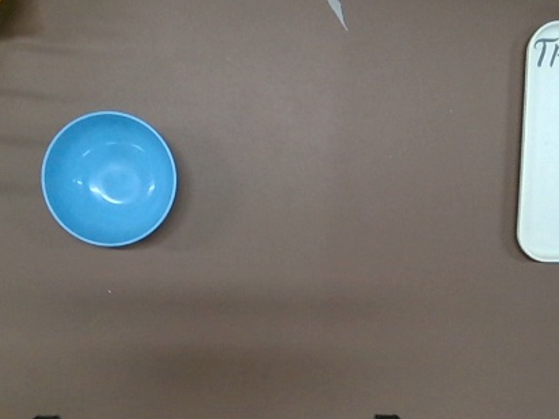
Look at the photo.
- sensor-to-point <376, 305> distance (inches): 23.5
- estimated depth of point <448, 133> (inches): 23.4
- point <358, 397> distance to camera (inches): 23.6
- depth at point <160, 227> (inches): 22.6
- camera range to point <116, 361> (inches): 22.7
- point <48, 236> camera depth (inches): 22.3
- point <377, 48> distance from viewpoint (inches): 23.0
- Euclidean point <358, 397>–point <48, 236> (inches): 15.5
